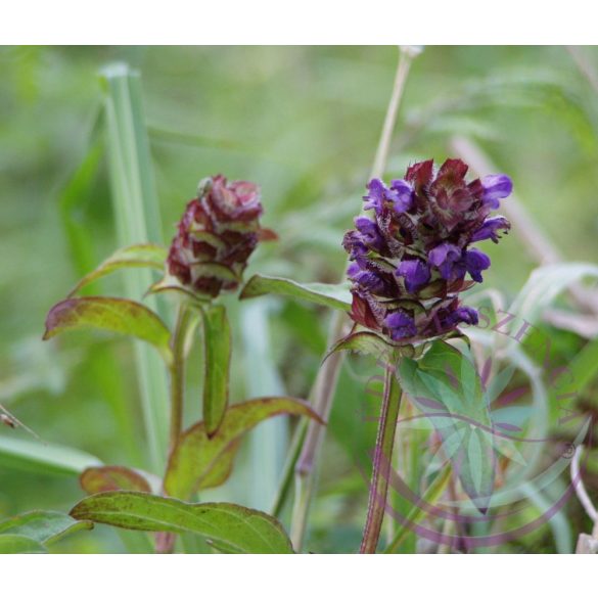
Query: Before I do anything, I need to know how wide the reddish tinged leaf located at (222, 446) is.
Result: 0.008 m.
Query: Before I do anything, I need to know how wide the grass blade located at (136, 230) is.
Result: 0.008 m.
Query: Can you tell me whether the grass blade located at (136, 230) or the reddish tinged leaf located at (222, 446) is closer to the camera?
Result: The reddish tinged leaf.
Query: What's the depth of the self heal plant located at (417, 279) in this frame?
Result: 0.161 m.
